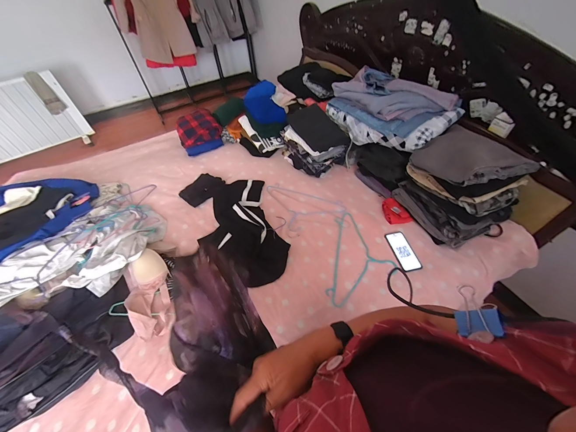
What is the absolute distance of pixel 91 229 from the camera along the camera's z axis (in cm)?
100.2

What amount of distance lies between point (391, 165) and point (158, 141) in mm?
1464

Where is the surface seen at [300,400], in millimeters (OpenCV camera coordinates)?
(14, 212, 289)

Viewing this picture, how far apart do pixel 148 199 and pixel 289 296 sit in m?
0.848

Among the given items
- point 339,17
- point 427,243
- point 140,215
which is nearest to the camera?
point 427,243

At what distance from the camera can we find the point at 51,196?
1.201 meters

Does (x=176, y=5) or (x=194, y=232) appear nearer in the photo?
(x=194, y=232)

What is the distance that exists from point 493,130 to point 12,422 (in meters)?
1.848

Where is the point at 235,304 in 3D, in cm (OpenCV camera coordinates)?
(-9.4, 15.8, 45.0)

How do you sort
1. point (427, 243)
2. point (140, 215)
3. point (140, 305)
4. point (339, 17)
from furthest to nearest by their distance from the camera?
1. point (339, 17)
2. point (140, 215)
3. point (427, 243)
4. point (140, 305)

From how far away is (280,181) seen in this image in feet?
4.154

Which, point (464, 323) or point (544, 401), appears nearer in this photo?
point (544, 401)

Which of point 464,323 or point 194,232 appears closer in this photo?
point 464,323

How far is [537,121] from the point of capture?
0.904 m

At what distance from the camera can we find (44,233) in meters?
0.956

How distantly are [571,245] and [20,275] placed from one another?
1.998 m

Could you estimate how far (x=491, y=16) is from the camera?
875mm

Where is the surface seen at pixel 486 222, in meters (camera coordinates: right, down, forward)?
(0.730, 0.026, 0.923)

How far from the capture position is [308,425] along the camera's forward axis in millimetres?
248

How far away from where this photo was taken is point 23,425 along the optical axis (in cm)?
68.2

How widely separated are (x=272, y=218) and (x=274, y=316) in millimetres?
415

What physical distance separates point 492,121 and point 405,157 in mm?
410

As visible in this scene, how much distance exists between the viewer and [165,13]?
2.085m
